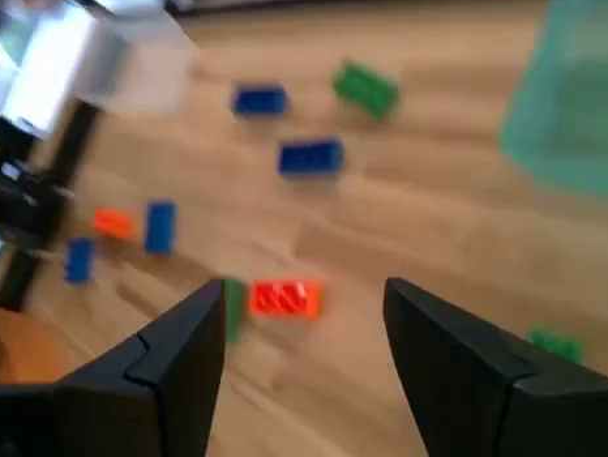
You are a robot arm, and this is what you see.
**Cutting a strip off one side of this photo to lose the stud-up green brick seen at column 364, row 89 but keep the green block seen at column 234, row 287, which side should I cut, right or left?**
right

**If this image were projected onto a thin screen and watched from behind the screen, would the stud-up green brick seen at column 364, row 89 appear to the left or right of the green block seen at column 234, row 287?**
left

**Is the green tray seen at column 591, row 131 farther from the right or left edge of the photo?**
left

